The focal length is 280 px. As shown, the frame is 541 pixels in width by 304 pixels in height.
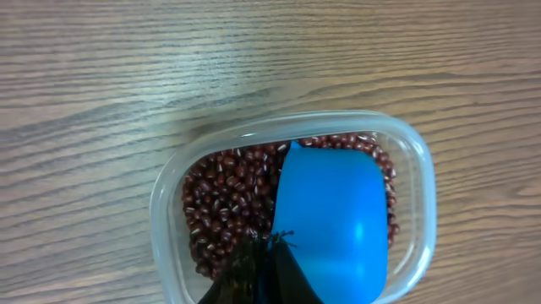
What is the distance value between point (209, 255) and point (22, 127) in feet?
0.476

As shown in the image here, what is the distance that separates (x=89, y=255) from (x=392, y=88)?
26.6 cm

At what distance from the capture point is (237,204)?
163 millimetres

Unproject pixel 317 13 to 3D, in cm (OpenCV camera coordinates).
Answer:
(3.8, -10.4, 20.8)

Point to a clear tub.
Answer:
(420, 212)

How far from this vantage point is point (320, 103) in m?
0.216

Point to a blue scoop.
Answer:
(334, 220)

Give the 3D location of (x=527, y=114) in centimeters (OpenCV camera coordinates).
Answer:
(25.1, -3.5, 26.4)

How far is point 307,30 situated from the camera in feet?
0.682

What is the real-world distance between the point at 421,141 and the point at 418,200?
0.039m

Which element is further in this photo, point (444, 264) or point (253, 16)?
point (444, 264)

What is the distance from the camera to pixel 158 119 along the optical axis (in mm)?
192

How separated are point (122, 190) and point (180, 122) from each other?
63mm

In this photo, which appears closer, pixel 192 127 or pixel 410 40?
pixel 192 127

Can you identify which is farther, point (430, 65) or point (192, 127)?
point (430, 65)

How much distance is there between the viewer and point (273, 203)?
0.538ft

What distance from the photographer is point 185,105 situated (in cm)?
19.4

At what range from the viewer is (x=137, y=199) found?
19.5 centimetres

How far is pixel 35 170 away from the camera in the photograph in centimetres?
17.9
